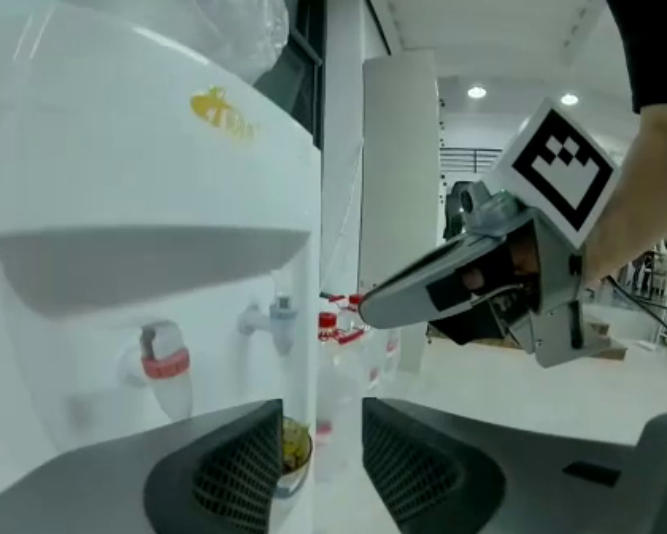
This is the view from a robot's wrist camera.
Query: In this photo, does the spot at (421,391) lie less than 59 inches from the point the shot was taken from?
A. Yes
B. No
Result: A
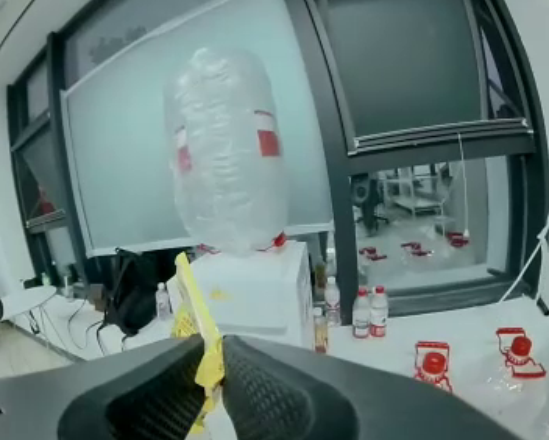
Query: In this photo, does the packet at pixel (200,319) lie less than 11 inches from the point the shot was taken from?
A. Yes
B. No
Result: A
